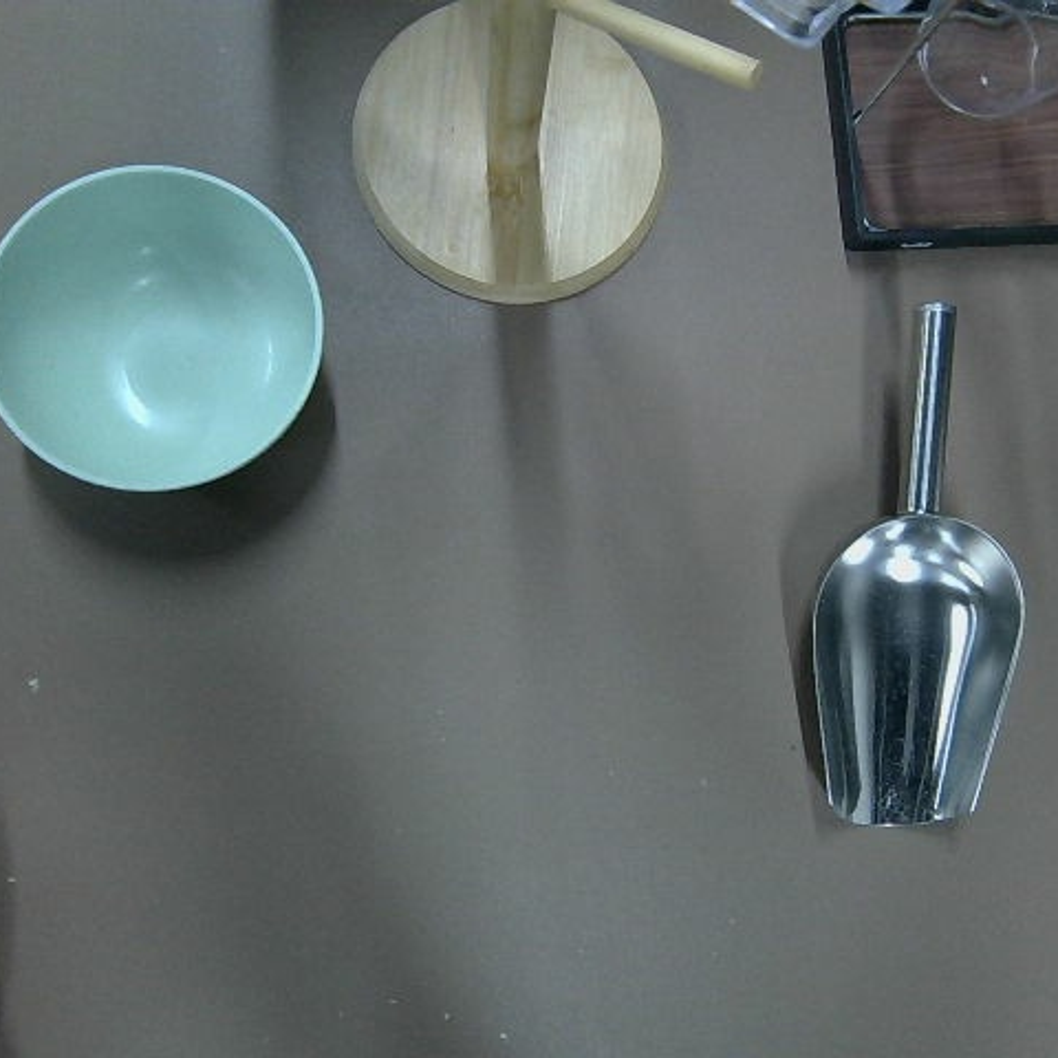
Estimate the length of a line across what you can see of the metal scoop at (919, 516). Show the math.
True size ≈ 23.2 cm
Edges: (919, 311), (919, 823)
Apparent size = 823 - 311 = 512 px
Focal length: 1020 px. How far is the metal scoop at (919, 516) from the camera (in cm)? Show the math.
Depth = focal length × true size / apparent size = 1020 × 23.2 / 512 = 46.2 cm
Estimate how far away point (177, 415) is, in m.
0.451
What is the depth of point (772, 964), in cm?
46.5
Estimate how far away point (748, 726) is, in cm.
47.5
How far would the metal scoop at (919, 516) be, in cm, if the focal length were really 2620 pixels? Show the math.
Depth = focal length × true size / apparent size = 2620 × 23.2 / 512 = 118.7 cm
